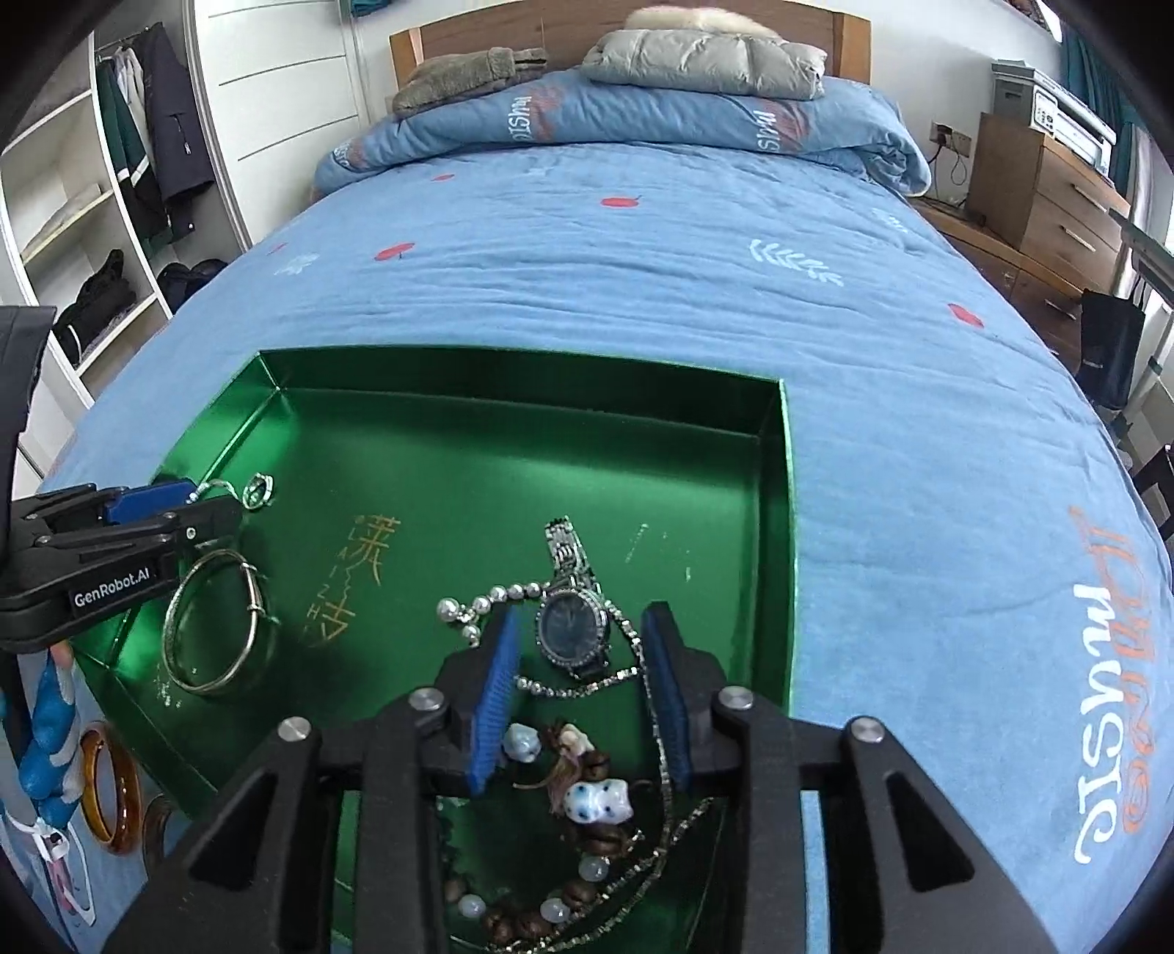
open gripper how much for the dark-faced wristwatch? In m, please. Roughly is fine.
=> 0.02m
